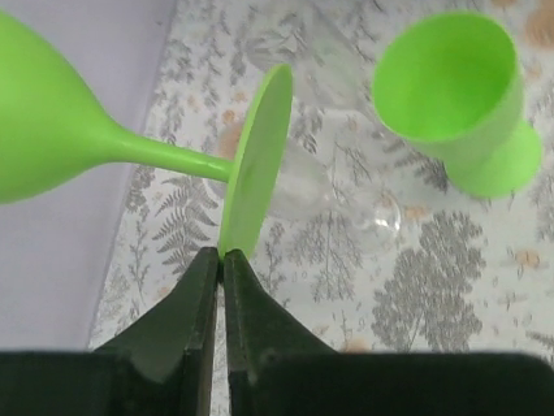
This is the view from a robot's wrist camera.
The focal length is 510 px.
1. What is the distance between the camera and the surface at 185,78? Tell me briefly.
Roughly 65.8 centimeters.
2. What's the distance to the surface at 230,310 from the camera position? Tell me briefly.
I'd say 10.0 centimeters.
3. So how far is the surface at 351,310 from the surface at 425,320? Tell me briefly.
That's roughly 6.7 centimeters.
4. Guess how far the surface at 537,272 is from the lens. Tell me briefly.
Depth: 40.9 centimeters.
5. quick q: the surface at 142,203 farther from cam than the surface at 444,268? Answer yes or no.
yes
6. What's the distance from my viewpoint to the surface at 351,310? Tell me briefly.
47.9 centimeters, roughly.
